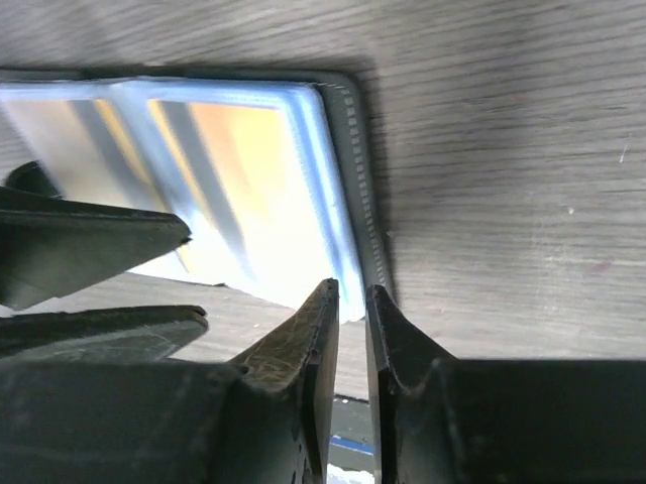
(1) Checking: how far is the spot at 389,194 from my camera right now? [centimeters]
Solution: 13.6
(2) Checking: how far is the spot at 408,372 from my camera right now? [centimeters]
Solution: 7.3
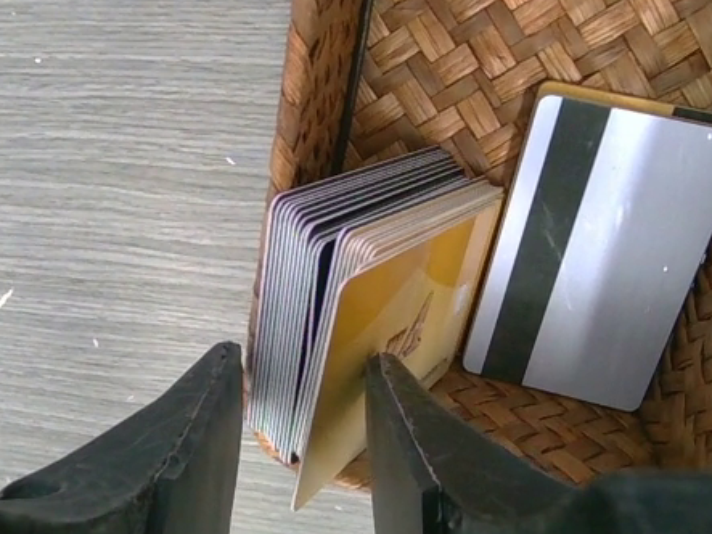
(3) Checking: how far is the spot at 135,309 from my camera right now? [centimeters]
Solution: 24.1
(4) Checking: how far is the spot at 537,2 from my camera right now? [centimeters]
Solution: 18.7
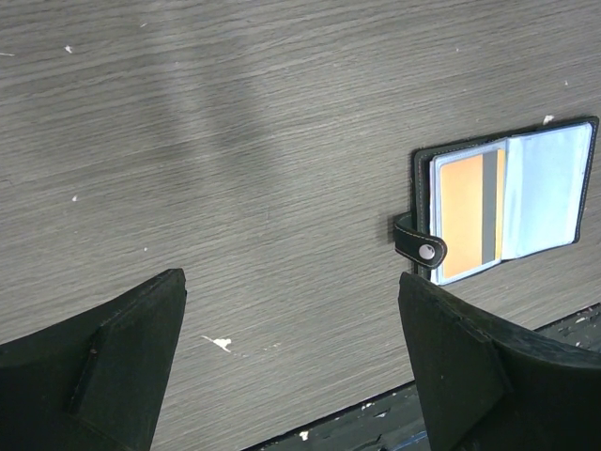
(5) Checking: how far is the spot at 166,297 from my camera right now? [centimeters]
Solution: 12.6
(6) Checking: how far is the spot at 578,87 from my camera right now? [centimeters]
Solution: 29.4
